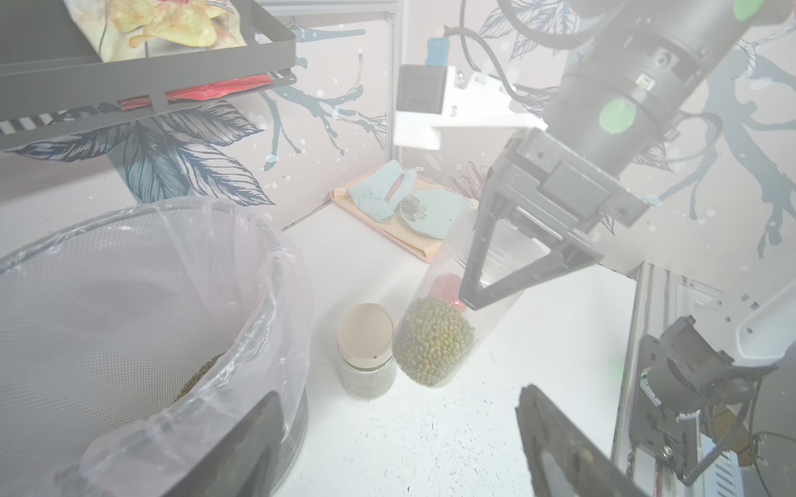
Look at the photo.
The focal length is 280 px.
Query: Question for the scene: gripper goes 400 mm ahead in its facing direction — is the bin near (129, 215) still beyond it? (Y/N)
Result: N
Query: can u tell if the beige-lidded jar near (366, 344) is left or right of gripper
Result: left
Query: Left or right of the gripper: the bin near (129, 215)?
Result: left
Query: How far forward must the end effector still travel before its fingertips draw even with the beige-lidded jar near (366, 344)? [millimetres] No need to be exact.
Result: 198 mm
